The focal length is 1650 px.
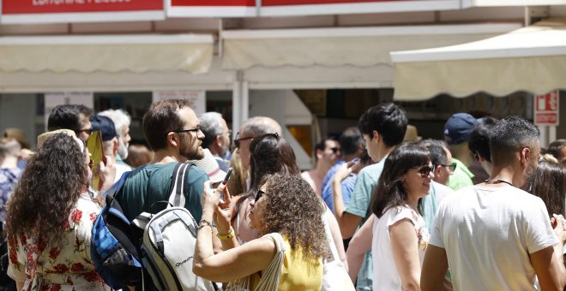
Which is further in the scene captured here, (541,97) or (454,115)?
(541,97)

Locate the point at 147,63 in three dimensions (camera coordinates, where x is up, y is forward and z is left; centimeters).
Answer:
(86, 1724, 142)

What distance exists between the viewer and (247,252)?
22.7ft

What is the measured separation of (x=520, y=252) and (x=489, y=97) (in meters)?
11.6

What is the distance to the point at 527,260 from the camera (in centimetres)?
702

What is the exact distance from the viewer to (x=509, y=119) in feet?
24.9

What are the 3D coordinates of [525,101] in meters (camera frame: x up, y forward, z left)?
(0.49, 18.13, -2.67)

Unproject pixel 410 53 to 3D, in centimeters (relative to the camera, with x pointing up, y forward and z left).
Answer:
(77, 1385, -107)

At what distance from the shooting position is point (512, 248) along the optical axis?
6.99 m

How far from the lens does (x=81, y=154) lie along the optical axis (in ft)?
27.9

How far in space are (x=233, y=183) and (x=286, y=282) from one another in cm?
345

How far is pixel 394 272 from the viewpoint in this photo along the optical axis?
28.5 ft

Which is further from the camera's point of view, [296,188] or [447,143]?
[447,143]

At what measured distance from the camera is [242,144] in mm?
10874

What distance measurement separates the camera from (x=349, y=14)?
681 inches

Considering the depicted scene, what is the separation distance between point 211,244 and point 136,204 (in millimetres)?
853

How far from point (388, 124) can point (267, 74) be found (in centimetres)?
750

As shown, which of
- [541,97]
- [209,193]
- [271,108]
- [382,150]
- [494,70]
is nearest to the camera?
[209,193]

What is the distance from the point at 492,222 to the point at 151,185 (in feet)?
5.59

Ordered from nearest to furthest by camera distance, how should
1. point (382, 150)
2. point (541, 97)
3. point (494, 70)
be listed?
point (382, 150)
point (494, 70)
point (541, 97)

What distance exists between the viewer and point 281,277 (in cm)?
709

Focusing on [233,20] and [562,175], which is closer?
[562,175]

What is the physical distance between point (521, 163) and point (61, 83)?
41.3 feet
